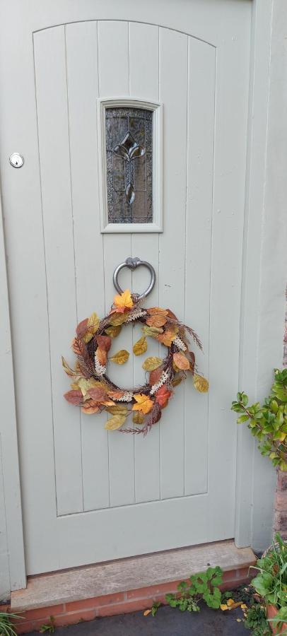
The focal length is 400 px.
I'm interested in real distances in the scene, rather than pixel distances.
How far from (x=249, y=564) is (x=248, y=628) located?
25 cm

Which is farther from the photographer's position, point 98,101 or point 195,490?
point 195,490

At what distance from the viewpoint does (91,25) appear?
4.69 feet

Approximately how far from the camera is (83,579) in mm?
1665

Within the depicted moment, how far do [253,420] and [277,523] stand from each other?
603mm

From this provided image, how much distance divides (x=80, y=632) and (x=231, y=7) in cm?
252

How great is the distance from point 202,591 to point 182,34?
2211 mm

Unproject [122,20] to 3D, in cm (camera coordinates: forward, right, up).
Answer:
(145, -8, 108)

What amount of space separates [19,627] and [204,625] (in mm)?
727

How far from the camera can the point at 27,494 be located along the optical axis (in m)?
1.63

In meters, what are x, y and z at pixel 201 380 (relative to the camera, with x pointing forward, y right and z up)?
(1.64, 0.24, -0.26)

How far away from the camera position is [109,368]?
1.64 metres

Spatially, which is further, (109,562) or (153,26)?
(109,562)

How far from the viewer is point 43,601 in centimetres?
156

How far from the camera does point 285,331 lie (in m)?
1.73

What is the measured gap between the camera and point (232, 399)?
1.80 m

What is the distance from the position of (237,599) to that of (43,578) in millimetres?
837

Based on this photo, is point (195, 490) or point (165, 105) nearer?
point (165, 105)

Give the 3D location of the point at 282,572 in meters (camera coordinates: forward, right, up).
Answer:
(1.44, 0.50, -0.92)

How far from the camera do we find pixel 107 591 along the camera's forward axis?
1615 mm

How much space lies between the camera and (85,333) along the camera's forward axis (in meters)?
1.55
